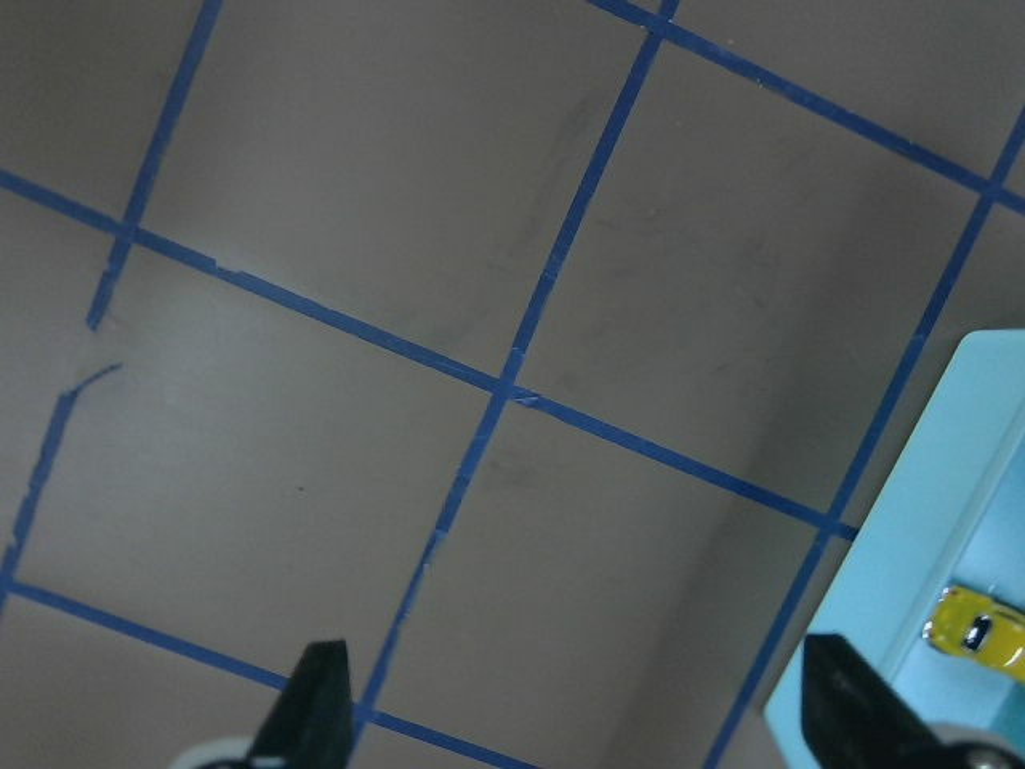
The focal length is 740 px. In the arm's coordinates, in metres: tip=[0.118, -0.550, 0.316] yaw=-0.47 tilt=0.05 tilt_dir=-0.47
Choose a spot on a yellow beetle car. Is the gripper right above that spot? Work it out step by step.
Yellow beetle car: pixel (977, 628)
Where the gripper would land: (511, 429)
Offset right in the image ≈ 0.298 m
Offset up in the image ≈ -0.134 m
Image right, in the arm's axes = (cos(yaw), sin(yaw)) = (cos(-0.47), sin(-0.47)) = (0.892, -0.453)
Image up, in the arm's axes = (-sin(yaw), cos(yaw)) = (0.453, 0.892)
Move = offset right × image right + offset up × image up = 0.298 × (0.892, -0.453) + (-0.134) × (0.453, 0.892) = (0.205, -0.255) m
New position = tip + move = (0.118, -0.550) + (0.205, -0.255) = (0.323, -0.805) m
Distance to move = √(0.205² + (-0.255)²) = 0.327 m
Lined up (within 0.02 m)? 0.327 ≥ 0.02, so no
